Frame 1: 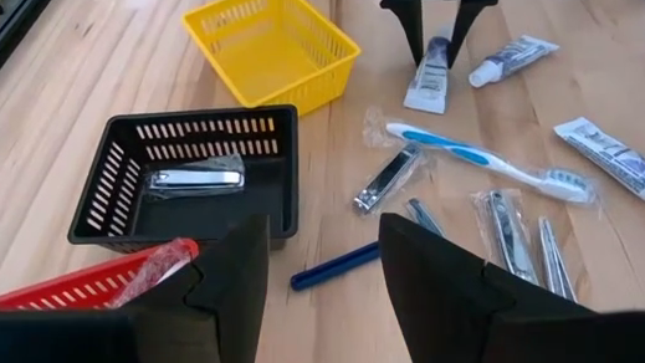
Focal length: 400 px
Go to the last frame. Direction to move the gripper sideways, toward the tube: right.
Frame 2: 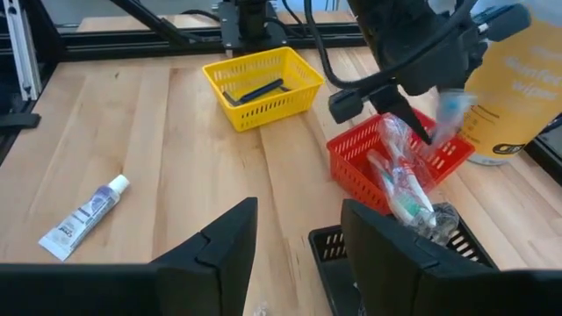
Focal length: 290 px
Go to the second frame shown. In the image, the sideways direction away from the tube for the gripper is right.
